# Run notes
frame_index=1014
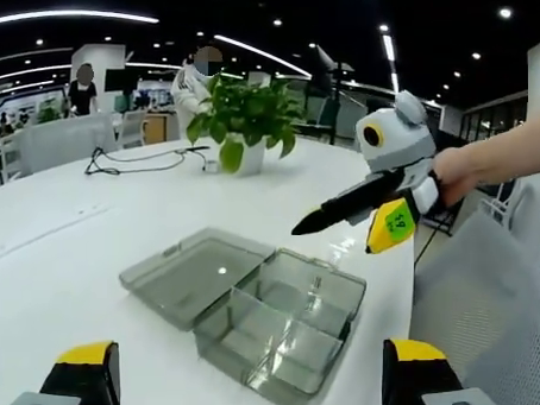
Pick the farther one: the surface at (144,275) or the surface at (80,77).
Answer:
the surface at (80,77)
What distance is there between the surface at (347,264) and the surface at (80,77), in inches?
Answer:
about 162.5 inches
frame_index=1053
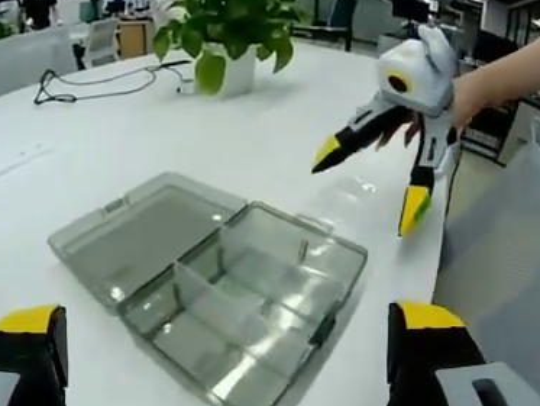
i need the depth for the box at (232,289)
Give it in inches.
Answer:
about 9.9 inches
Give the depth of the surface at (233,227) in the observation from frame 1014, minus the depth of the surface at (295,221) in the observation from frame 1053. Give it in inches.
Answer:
6.8 inches
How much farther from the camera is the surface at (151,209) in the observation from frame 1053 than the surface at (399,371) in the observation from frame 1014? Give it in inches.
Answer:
8.7 inches
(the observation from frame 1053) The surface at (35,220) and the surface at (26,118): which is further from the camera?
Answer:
the surface at (26,118)
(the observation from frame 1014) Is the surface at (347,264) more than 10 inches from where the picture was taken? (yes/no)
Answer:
yes
